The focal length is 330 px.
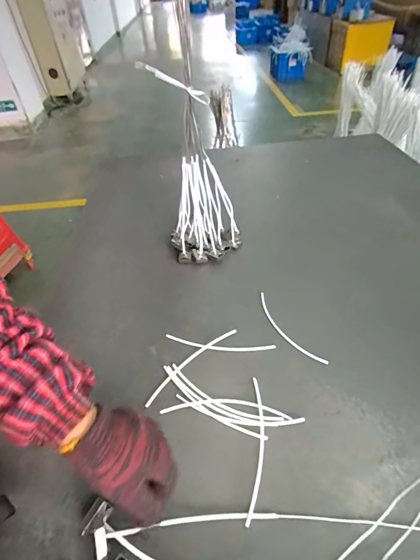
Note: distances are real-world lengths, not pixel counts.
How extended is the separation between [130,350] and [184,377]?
0.380ft

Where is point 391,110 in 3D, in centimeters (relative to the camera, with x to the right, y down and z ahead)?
(107.2, -100.4, 193.2)

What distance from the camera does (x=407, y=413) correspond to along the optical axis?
0.46m

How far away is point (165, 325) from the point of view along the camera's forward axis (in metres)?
0.60

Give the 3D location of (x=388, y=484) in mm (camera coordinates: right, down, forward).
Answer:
(216, 248, 396)

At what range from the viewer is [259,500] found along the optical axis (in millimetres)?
387

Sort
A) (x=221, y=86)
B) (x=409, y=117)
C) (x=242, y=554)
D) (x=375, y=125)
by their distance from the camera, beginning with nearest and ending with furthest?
(x=242, y=554) < (x=409, y=117) < (x=221, y=86) < (x=375, y=125)

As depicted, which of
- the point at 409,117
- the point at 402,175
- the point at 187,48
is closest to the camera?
the point at 187,48

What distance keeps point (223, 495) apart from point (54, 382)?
0.25 metres

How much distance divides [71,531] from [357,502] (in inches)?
13.13

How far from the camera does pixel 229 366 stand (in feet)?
1.72

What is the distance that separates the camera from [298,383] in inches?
19.64

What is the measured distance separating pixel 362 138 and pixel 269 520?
129.9cm

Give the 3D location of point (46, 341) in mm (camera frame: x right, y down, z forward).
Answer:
(-170, 64, 340)

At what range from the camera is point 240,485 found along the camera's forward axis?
1.316 ft

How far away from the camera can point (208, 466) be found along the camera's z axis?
419 mm

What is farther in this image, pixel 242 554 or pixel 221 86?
pixel 221 86

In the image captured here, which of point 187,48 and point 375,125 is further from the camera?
point 375,125

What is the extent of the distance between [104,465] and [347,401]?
341 mm

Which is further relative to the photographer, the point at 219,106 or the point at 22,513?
the point at 219,106

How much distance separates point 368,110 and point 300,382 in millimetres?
2264

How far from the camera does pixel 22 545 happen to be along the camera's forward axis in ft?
1.23

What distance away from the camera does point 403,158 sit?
3.759 feet
